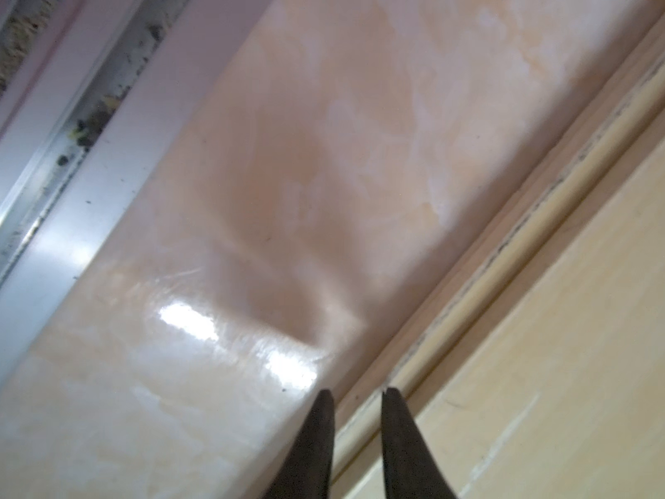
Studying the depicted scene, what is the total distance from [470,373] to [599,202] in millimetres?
75

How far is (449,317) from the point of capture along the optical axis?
10.0 cm

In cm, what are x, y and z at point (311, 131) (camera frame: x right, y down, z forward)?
(-0.6, -3.3, 8.5)

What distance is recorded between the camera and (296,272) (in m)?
0.097

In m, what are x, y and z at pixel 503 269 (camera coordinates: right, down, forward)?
(0.063, 0.007, 0.098)

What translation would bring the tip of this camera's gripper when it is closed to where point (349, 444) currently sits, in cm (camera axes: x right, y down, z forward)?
(-0.1, 2.2, 1.5)

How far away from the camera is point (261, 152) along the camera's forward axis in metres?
0.084

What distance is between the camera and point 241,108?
8.0cm

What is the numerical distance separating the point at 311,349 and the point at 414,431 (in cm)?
4.6

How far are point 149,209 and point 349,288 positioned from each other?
0.215ft

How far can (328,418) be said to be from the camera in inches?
3.24

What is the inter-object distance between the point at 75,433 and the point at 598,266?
0.196 metres

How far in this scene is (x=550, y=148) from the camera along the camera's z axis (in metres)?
0.099

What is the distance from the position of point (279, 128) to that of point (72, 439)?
4.65 inches

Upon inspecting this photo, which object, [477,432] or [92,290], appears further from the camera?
[477,432]

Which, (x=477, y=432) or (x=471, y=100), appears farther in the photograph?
(x=477, y=432)

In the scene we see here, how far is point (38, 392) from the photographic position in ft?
0.312

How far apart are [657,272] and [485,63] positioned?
112 millimetres

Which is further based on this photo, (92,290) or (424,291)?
(424,291)

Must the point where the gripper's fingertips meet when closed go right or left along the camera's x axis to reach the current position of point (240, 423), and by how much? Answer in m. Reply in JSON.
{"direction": "left", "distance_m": 0.043}

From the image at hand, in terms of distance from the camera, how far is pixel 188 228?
0.087m

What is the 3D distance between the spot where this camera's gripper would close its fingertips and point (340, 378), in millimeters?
19

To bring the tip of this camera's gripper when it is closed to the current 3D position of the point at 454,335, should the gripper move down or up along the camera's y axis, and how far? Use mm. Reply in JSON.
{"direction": "up", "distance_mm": 19}

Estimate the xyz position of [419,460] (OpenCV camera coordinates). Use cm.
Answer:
(2.0, 4.5, 6.3)

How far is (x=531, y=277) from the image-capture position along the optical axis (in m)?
0.098
